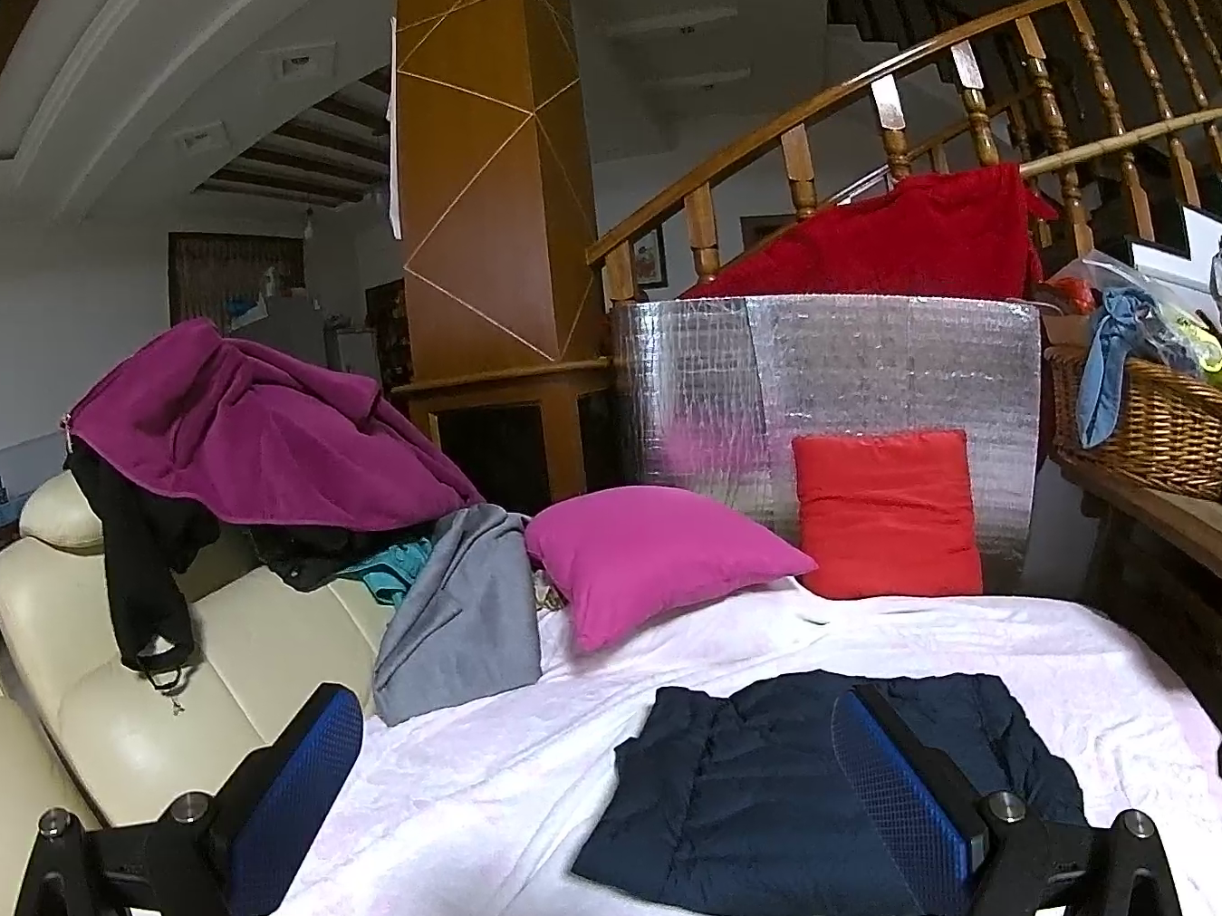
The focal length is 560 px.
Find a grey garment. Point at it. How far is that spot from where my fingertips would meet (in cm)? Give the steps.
Where the fingertips would meet: pixel (589, 674), depth: about 13.1 cm
Grey garment: pixel (467, 622), depth: about 85.1 cm
Forward = object depth - fingertip depth = 85.1 - 13.1 = 72.0 cm
Right of the fingertips: about -19.2 cm
Down from the fingertips: about 11.3 cm
Straight-line distance = sqrt(forward^2 + right^2 + down^2) = sqrt(72.0^2 + (-19.2)^2 + 11.3^2) = 75.4 cm
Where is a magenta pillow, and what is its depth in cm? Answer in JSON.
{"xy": [658, 559], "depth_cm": 81.5}
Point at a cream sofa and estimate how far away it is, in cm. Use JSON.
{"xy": [141, 722], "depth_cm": 46.0}
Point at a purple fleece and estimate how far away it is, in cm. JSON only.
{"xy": [259, 450], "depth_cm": 66.8}
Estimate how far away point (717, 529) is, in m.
0.87
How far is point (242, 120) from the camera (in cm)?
211.9
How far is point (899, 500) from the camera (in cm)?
102.3
